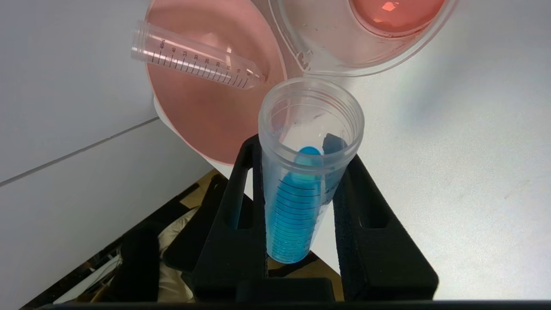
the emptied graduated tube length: 113mm
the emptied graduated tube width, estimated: 27mm
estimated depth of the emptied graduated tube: 226mm
